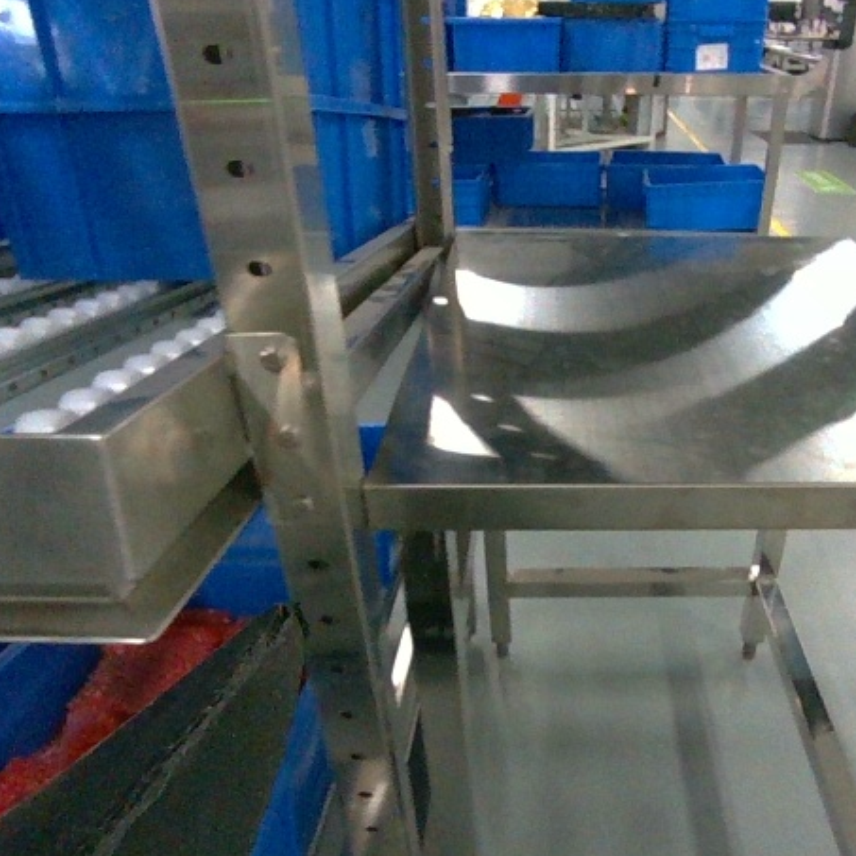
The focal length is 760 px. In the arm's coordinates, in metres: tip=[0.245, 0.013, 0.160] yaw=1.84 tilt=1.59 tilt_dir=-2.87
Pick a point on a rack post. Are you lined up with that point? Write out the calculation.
Rack post: pixel (297, 363)
Spot straight below the gripper: below the picture
Offset right in the picture ≈ -0.141 m
Offset up in the picture ≈ 0.295 m
Picture right, in the arm's axes = (cos(yaw), sin(yaw)) = (cos(1.84), sin(1.84)) = (-0.266, 0.964)
Picture up, in the arm's axes = (-sin(yaw), cos(yaw)) = (-0.964, -0.266)
Move = offset right × picture right + offset up × picture up = -0.141 × (-0.266, 0.964) + 0.295 × (-0.964, -0.266) = (-0.247, -0.214) m
Target = tip + move = (0.245, 0.013) + (-0.247, -0.214) = (-0.002, -0.201) m
Length of the move = √((-0.247)² + (-0.214)²) = 0.327 m
Lined up (within 0.02 m)? 0.327 ≥ 0.02, so no
